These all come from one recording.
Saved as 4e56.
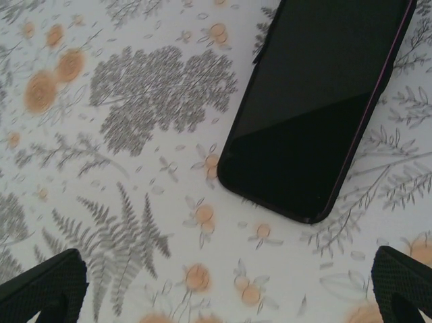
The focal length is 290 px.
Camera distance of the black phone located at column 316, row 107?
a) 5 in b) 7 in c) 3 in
b
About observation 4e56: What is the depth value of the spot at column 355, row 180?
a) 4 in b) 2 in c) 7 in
c
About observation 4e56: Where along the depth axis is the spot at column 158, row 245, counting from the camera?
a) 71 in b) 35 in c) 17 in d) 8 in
d
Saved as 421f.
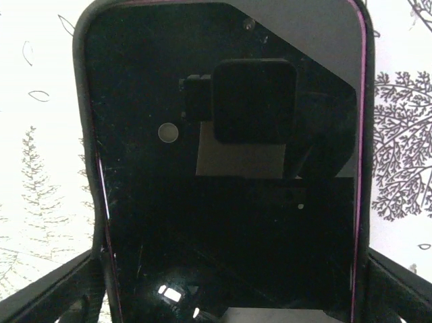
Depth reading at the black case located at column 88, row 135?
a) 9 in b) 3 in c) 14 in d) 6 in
b
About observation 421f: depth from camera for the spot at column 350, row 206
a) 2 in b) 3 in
b
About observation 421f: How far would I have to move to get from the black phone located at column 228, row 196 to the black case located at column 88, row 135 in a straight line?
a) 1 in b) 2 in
b
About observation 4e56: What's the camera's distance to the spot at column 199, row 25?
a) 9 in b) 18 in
a
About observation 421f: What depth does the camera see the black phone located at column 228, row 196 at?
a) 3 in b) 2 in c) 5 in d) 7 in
a
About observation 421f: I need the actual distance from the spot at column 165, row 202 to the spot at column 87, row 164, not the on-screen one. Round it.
1 in
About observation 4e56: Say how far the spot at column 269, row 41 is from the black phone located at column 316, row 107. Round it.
2 in
